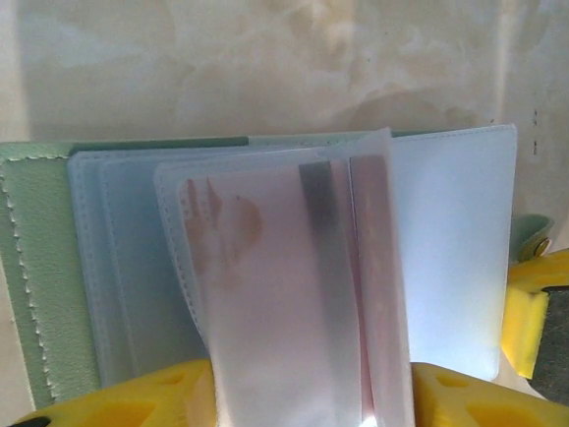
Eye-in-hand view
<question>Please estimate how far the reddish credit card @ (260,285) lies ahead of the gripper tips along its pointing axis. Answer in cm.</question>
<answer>1.4 centimeters</answer>
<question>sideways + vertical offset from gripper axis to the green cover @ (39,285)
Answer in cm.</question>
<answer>Left by 6.3 centimeters / up by 2.3 centimeters</answer>
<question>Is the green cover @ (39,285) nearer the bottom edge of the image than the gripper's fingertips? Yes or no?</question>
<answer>No</answer>
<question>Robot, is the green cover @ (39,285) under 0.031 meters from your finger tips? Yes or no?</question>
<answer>No</answer>
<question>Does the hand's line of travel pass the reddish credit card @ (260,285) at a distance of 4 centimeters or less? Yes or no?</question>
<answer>Yes</answer>
